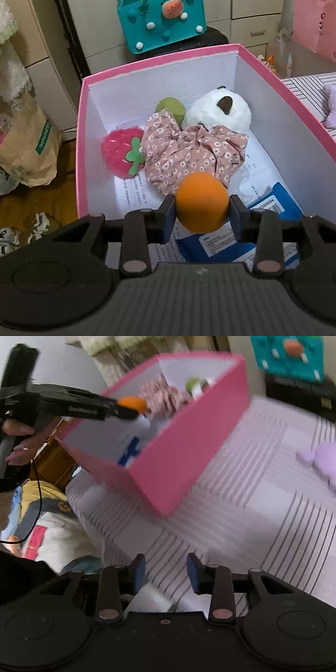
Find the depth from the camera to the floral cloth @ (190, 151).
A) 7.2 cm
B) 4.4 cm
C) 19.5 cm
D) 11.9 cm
C
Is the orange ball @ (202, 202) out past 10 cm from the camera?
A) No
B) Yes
B
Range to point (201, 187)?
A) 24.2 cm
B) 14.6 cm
B
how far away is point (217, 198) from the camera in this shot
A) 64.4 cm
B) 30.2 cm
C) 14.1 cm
C
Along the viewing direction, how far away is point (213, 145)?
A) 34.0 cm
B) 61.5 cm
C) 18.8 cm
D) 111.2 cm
C
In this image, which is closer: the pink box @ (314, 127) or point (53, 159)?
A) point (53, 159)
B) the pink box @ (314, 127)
B
